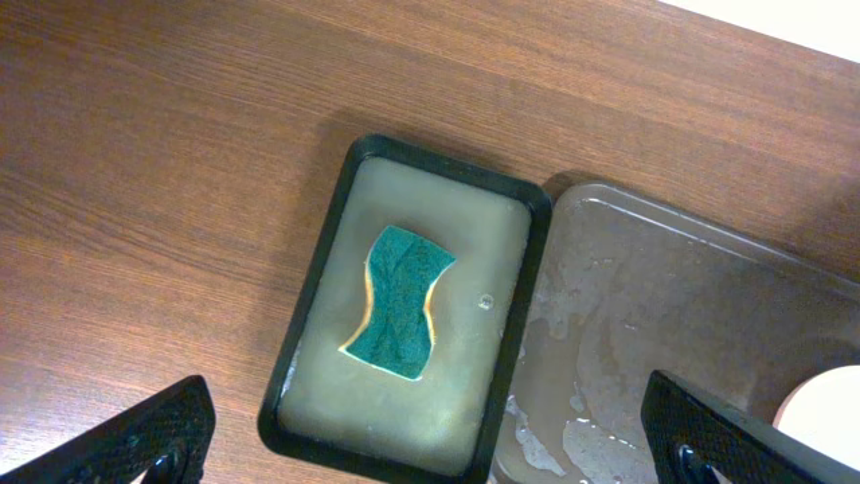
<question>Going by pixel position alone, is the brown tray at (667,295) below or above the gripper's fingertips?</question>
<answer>above</answer>
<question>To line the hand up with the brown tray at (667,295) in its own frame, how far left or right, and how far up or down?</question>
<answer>right by 9.1 inches / down by 6.4 inches</answer>
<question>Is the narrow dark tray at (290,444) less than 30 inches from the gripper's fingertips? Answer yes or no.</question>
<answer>yes</answer>
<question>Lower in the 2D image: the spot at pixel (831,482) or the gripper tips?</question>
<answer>the spot at pixel (831,482)</answer>
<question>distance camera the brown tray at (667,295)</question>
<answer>approximately 16.8 inches</answer>
